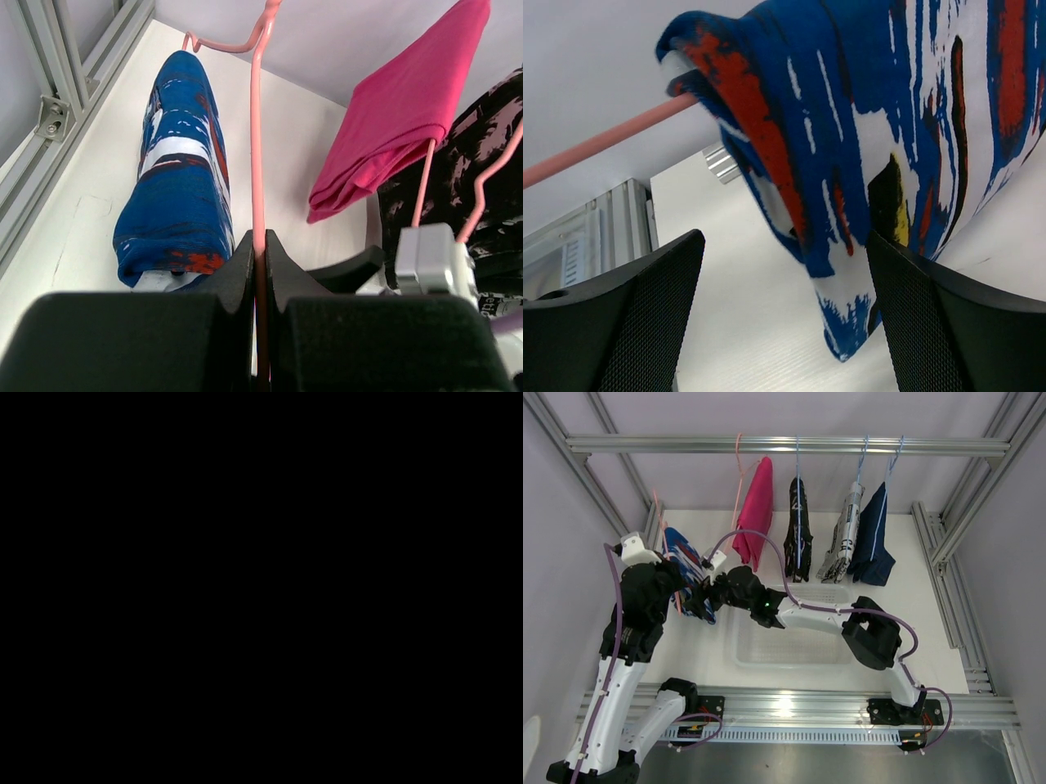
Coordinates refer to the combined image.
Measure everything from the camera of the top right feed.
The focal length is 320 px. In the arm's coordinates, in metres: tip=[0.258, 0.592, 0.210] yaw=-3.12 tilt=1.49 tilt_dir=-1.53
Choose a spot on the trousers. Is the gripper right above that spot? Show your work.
Trousers: at (891, 122)
Going straight down, the gripper lands at: (785, 234)
Offset right in the image ≈ 0.057 m
Offset up in the image ≈ 0.041 m
Image right, in the arm's axes = (cos(yaw), sin(yaw)) = (cos(-3.12), sin(-3.12)) = (-1.000, -0.022)
Image up, in the arm's axes = (-sin(yaw), cos(yaw)) = (0.022, -1.000)
Move = offset right · image right + offset up · image up = 0.057 · (-1.000, -0.022) + 0.041 · (0.022, -1.000) = (-0.056, -0.042) m
New position = tip + move = (0.258, 0.592) + (-0.056, -0.042) = (0.202, 0.550) m
Length of the move = √((-0.056)² + (-0.042)²) = 0.070 m
Lined up (within 0.02 m)? 0.070 ≥ 0.02, so no
